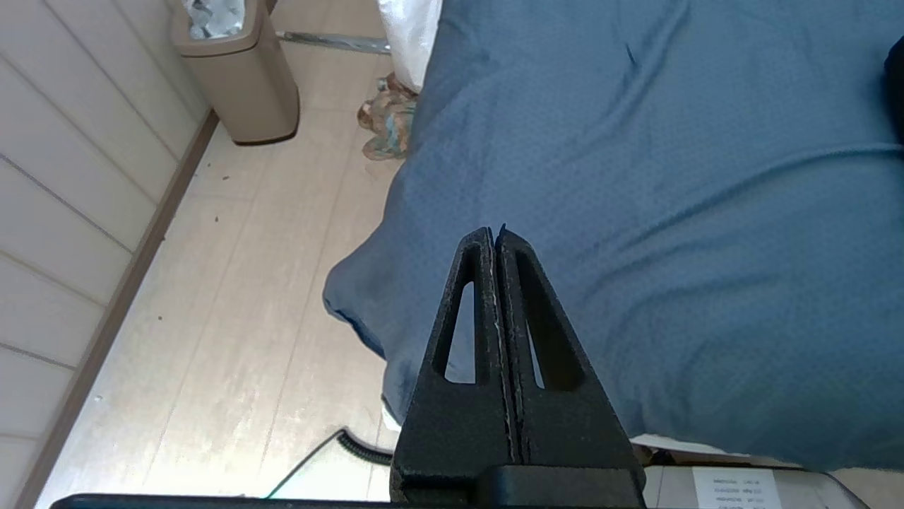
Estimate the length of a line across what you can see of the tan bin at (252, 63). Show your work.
Physical size ~ 22.7 cm
Edges: (197, 84), (283, 52)
Apparent size = sqrt((283 - 197)**2 + (84 - 52)**2) = 92 px
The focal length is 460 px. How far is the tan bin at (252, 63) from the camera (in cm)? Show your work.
Distance = focal length * physical size / apparent size = 460 * 22.7 / 92 = 113.5 cm
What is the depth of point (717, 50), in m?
0.460
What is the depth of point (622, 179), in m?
0.385
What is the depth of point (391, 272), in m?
0.425
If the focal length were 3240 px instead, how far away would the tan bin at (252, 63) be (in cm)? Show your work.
Distance = focal length * physical size / apparent size = 3240 * 22.7 / 92 = 799.4 cm
